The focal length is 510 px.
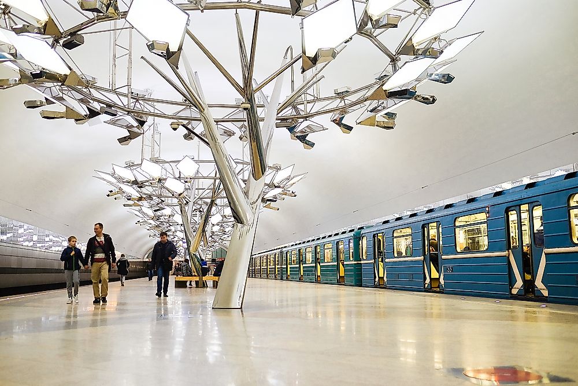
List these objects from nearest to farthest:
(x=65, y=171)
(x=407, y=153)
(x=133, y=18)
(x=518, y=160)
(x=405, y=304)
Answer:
(x=133, y=18) → (x=405, y=304) → (x=518, y=160) → (x=407, y=153) → (x=65, y=171)

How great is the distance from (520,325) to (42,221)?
24632 millimetres

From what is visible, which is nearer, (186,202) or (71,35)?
(71,35)

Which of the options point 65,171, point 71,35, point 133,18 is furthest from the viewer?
point 65,171

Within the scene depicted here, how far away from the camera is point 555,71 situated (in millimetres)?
11172

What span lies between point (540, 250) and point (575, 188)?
4.83 feet

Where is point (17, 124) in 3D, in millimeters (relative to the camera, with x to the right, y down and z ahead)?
(-8526, -2143, 16156)

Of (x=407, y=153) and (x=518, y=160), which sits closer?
(x=518, y=160)

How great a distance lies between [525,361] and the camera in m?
4.09

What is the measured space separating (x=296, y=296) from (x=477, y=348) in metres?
9.63

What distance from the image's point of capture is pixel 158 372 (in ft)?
12.1

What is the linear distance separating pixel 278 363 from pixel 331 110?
255 inches

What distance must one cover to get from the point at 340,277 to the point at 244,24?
1446 centimetres

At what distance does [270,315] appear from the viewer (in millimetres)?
8273

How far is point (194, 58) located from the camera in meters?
14.2

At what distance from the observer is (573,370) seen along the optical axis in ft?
12.3

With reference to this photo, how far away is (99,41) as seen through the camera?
12.5m

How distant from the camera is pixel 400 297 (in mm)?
12742

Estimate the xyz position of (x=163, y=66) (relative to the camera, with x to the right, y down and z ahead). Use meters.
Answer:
(-3.45, -3.45, 14.09)

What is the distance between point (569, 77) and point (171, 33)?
908 cm

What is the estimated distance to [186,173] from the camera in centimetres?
1652

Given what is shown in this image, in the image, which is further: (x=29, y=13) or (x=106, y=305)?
(x=106, y=305)

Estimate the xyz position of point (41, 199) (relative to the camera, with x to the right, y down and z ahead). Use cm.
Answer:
(-1159, 33, 2412)
